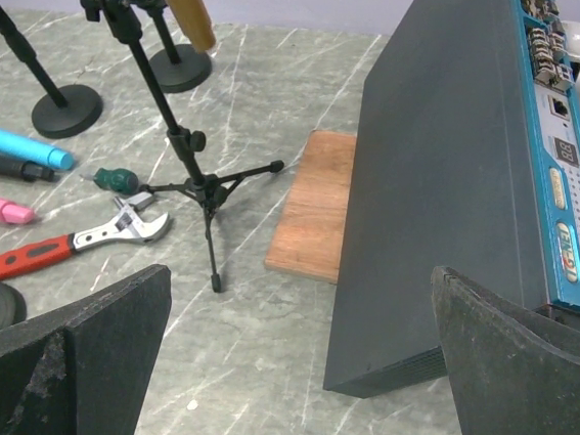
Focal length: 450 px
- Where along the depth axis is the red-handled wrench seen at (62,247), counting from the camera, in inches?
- I'd estimate 22.7 inches.
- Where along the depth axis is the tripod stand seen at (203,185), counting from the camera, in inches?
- I'd estimate 21.0 inches.
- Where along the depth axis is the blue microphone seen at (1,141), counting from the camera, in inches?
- I'd estimate 26.5 inches.
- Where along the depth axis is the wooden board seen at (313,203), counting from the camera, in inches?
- I'd estimate 22.4 inches.
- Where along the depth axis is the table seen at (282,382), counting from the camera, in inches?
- I'd estimate 18.4 inches.
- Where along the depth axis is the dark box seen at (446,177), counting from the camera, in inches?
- I'd estimate 12.5 inches.
